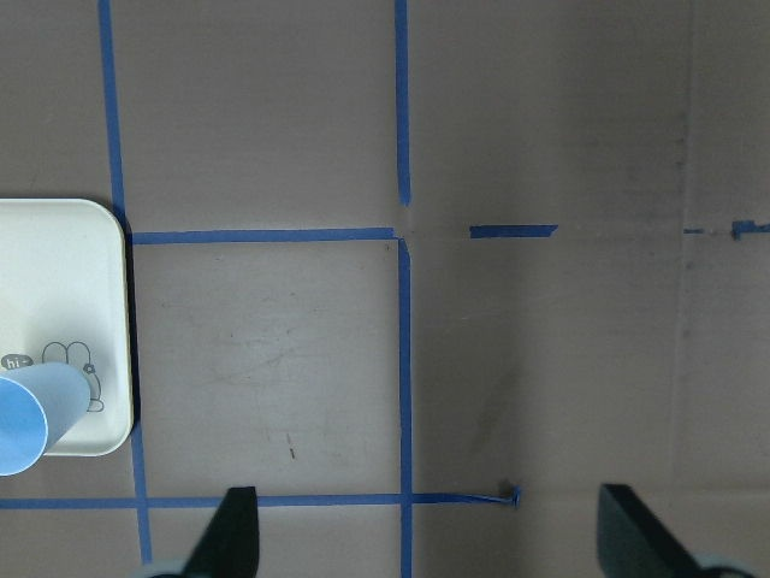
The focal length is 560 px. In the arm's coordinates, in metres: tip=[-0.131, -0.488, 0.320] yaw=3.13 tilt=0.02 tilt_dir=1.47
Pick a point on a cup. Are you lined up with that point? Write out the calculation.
Cup: pixel (46, 396)
Where the gripper would land: (403, 308)
Gap right in the image ≈ -0.272 m
Gap up in the image ≈ -0.054 m
Image right, in the arm's axes = (cos(yaw), sin(yaw)) = (cos(3.13), sin(3.13)) = (-1.000, 0.012)
Image up, in the arm's axes = (-sin(yaw), cos(yaw)) = (-0.012, -1.000)
Move = gap right × image right + gap up × image up = -0.272 × (-1.000, 0.012) + (-0.054) × (-0.012, -1.000) = (0.273, 0.051) m
New position = tip + move = (-0.131, -0.488) + (0.273, 0.051) = (0.142, -0.437) m
Length of the move = √(0.273² + 0.051²) = 0.278 m
Lined up (within 0.02 m)? 0.278 ≥ 0.02, so no
